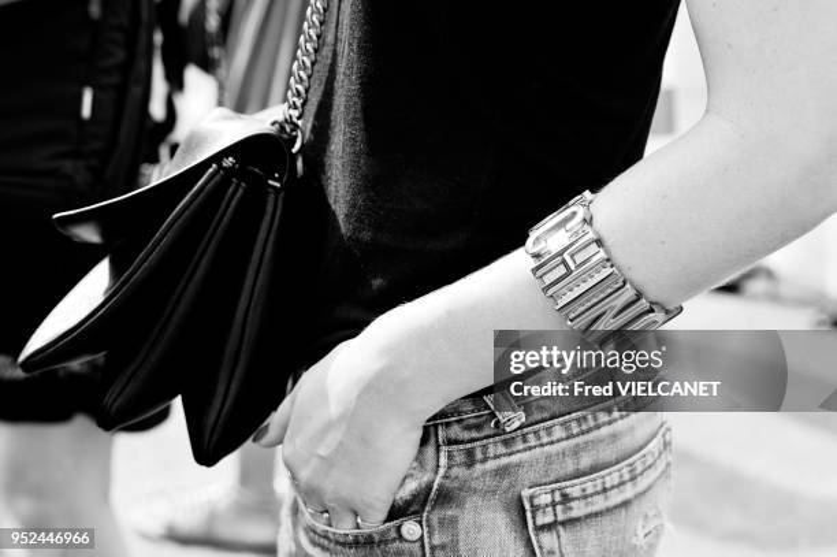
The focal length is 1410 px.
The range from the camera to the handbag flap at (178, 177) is 75.2cm.
